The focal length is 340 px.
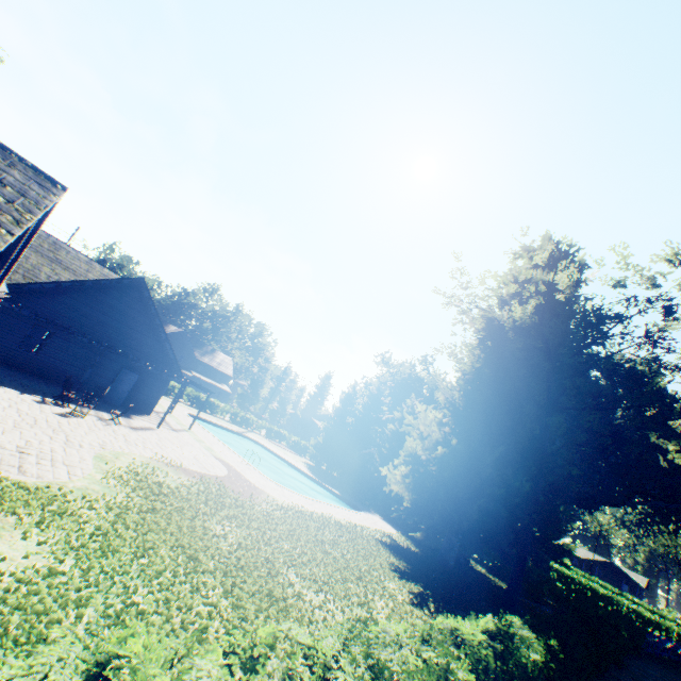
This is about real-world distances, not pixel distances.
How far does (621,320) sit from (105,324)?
28.0 m

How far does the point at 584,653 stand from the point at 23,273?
30.9 meters

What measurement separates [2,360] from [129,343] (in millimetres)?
5894

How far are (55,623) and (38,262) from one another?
907 inches

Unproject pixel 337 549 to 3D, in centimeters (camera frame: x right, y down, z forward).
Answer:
(-11, 862, 1403)

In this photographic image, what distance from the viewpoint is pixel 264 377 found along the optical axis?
261 ft

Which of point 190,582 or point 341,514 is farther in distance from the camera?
point 341,514

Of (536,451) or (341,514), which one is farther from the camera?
(341,514)

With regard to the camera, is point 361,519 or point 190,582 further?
point 361,519

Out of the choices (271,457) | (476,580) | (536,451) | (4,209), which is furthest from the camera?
(271,457)

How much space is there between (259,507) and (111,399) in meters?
13.4

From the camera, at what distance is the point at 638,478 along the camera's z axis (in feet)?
116

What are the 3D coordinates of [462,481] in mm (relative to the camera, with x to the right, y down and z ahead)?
(6949, 8042, 19422)

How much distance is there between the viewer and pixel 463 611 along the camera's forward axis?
1402 cm

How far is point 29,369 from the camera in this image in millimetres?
18953

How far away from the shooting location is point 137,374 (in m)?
22.5

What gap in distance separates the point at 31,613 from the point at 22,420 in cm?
953

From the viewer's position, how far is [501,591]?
21562mm

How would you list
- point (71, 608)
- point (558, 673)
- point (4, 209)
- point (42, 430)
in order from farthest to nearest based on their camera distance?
point (42, 430), point (558, 673), point (71, 608), point (4, 209)

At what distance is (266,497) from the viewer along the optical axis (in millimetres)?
16953

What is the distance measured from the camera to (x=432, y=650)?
5.39 metres

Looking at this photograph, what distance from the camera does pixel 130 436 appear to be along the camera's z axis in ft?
52.5

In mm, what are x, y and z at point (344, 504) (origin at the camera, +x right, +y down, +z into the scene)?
(314, 13858, 28703)
